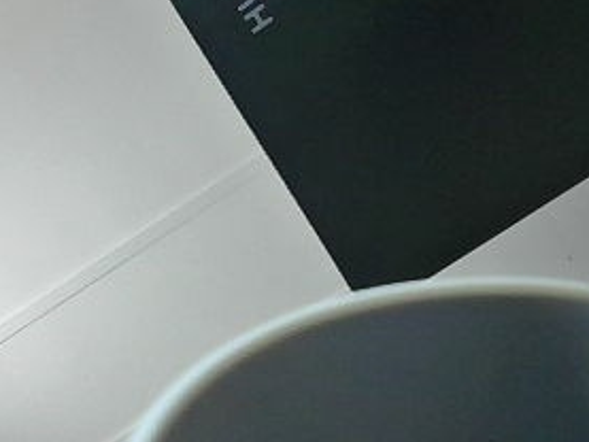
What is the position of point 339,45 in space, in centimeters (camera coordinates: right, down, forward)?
(3.2, -12.6, 70.9)

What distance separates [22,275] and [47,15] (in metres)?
0.68

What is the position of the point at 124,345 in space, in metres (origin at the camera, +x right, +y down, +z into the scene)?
(-0.457, 0.338, 2.734)

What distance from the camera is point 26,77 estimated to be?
2.59 metres

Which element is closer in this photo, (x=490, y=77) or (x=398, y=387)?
(x=398, y=387)

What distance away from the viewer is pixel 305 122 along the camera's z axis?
709mm

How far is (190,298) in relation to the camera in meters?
2.71

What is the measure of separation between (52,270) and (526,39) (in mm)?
2177

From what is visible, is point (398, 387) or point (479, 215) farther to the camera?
point (479, 215)

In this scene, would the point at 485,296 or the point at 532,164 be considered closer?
the point at 485,296

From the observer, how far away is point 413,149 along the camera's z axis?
0.69 meters

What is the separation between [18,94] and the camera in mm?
2598

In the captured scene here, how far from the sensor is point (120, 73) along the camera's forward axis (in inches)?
101.72

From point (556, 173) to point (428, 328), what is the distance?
1.866ft

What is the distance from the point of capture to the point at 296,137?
70.9cm

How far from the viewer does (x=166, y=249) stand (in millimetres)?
2681

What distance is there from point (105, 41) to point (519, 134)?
2026mm

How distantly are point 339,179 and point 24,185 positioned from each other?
81.99 inches

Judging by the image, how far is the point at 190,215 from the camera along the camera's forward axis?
2.66 m

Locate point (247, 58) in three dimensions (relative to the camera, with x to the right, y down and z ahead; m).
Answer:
(-0.033, -0.118, 0.723)

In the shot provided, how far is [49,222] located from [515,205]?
2.14 m
